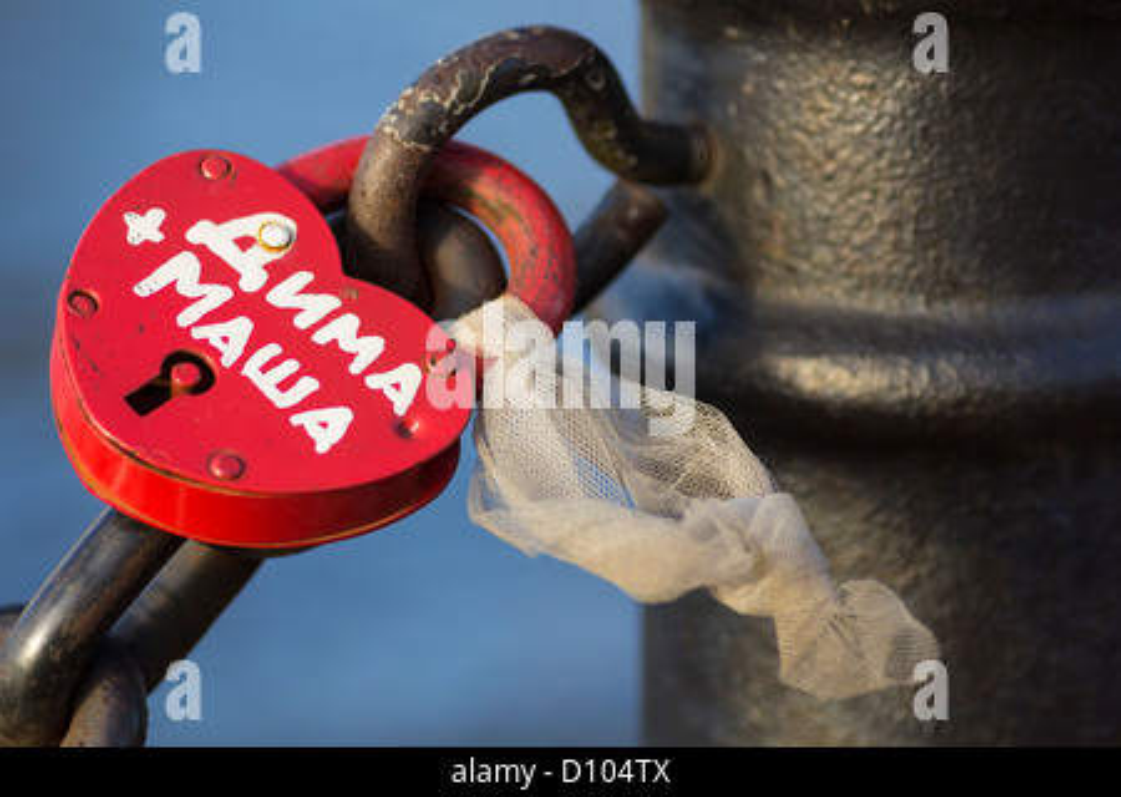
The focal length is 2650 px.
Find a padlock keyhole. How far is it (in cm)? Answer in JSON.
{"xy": [173, 382], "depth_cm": 51.0}
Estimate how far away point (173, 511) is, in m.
0.497
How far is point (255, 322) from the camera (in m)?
0.522
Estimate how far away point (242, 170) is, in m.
0.541
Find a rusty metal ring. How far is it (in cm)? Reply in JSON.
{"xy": [479, 93], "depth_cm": 53.8}
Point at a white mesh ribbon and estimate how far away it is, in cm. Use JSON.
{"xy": [666, 506], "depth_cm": 52.8}
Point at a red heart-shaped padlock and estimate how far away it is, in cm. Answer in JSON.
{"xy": [245, 367], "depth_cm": 51.3}
